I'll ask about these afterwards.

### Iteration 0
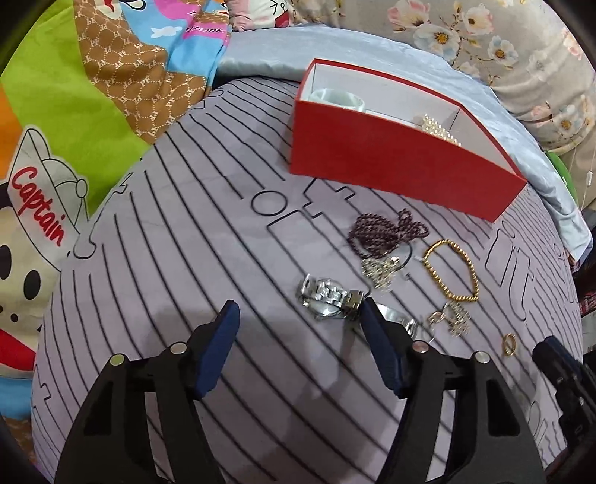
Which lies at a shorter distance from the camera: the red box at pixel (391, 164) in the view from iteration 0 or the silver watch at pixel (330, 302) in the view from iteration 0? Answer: The silver watch.
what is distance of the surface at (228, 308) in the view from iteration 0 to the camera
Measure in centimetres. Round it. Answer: About 10 centimeters.

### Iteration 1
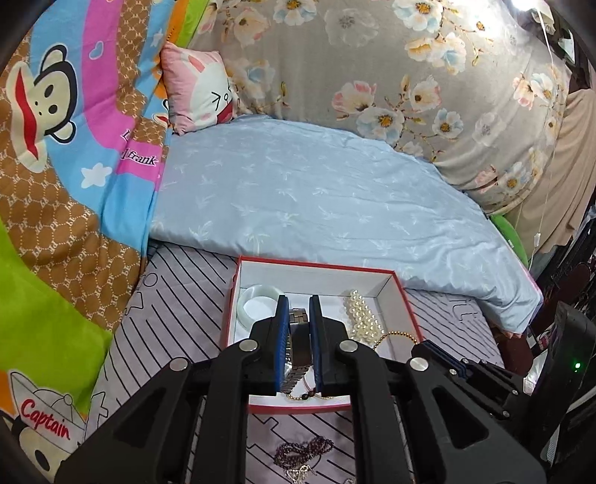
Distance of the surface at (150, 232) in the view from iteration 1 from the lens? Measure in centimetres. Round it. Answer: About 32 centimeters.
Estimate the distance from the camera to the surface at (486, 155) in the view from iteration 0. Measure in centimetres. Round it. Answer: About 19 centimeters.

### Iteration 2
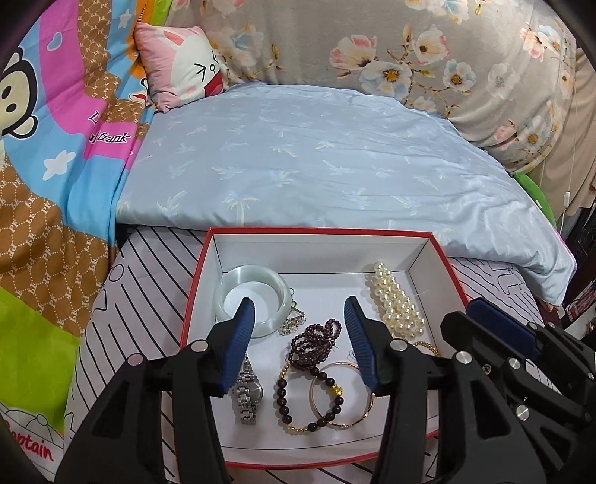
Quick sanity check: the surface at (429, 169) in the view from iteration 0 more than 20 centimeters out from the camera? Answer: No.
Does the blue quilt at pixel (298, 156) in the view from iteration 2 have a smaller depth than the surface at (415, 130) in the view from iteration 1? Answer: Yes.
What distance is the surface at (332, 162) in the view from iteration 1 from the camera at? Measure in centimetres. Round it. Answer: About 70 centimeters.
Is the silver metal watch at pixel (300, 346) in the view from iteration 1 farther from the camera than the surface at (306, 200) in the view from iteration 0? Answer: No.
